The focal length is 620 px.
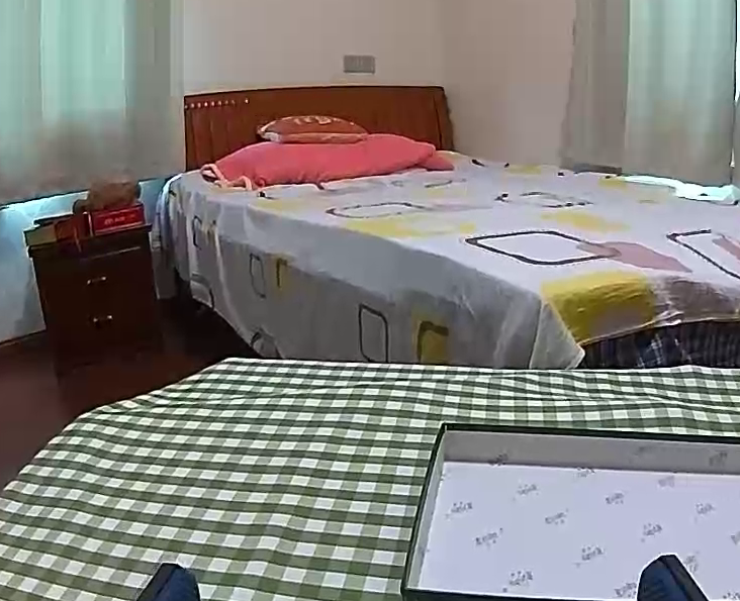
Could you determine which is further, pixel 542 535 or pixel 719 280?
pixel 719 280

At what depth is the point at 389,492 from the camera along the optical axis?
0.49 m

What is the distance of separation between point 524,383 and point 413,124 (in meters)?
2.59

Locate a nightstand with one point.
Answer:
[94, 295]

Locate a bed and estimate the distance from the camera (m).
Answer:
[493,255], 0.974 m

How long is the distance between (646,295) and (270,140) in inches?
76.27

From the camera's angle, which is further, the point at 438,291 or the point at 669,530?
the point at 438,291

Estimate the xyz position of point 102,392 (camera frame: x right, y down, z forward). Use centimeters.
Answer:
(-89.0, 27.5, 190.5)

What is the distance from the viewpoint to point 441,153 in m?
2.70

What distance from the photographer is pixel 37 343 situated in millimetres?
2354

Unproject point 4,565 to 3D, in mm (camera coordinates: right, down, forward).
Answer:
(-299, 195, 400)

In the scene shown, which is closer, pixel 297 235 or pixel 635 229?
pixel 635 229

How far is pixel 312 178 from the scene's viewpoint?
7.425 ft

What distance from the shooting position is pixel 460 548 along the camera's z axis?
16.11 inches

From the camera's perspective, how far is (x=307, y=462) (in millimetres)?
538

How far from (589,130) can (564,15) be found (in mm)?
568

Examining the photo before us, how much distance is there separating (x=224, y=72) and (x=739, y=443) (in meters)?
2.61

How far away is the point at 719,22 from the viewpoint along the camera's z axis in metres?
1.70

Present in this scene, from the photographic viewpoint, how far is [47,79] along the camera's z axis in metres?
2.12
